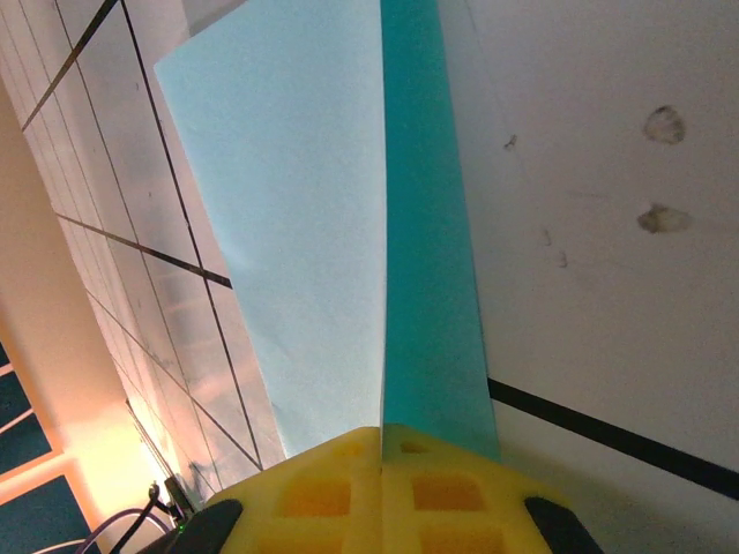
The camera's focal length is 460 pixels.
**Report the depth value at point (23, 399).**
24.8 in or so.

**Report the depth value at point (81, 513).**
27.8 in or so.

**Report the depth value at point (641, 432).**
2.4 in or so.

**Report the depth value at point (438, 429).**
3.7 in or so.

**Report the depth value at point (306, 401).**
5.5 in or so.

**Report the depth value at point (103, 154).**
9.9 in or so.

